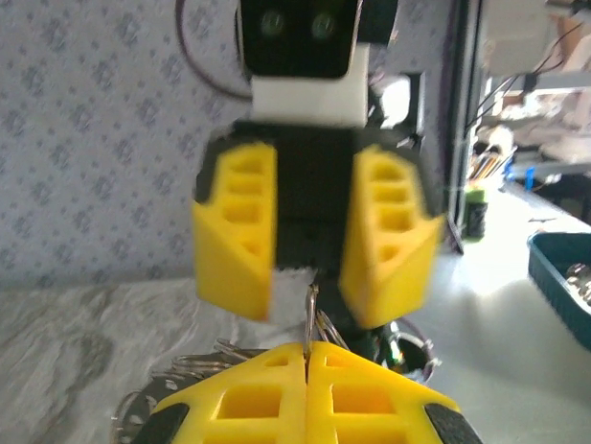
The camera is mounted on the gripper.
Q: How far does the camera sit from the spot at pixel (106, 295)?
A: approx. 66.5 centimetres
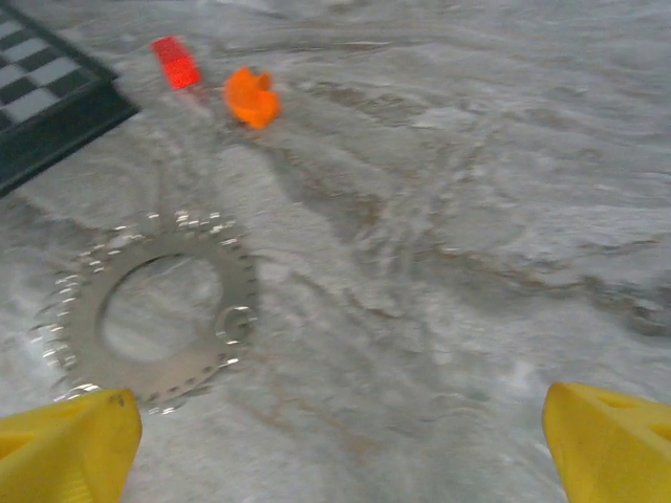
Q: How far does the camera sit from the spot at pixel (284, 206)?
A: approx. 32.5 centimetres
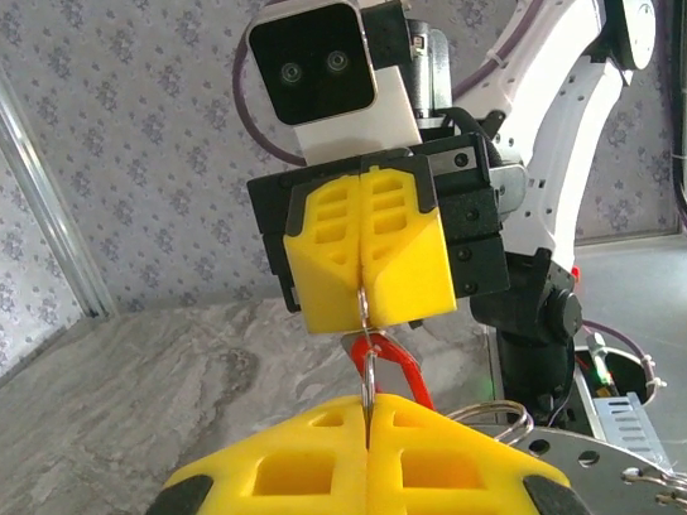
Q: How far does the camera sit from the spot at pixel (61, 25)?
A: approx. 76.4 centimetres
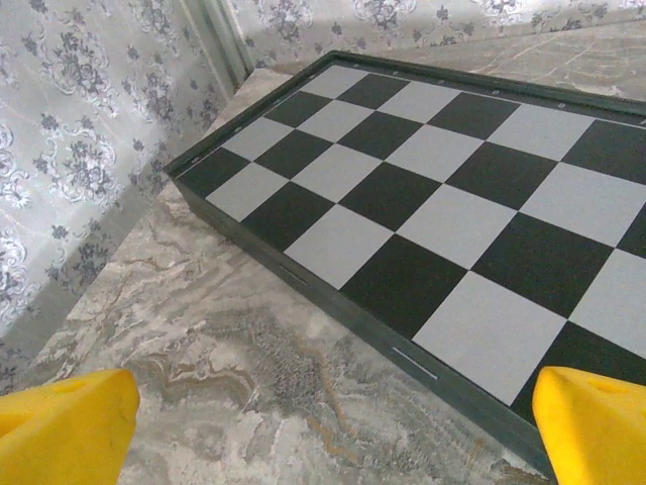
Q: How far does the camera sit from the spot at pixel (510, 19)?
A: approx. 38.9 centimetres
